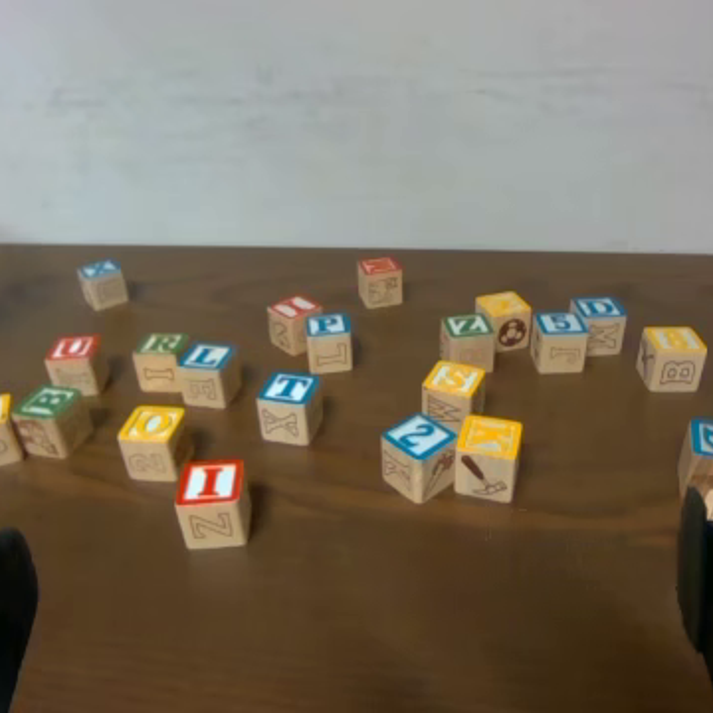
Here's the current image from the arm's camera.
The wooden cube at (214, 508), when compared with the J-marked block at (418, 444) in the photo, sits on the left.
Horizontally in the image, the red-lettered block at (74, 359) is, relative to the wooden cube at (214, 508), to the left.
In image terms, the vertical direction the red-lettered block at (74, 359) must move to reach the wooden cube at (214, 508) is down.
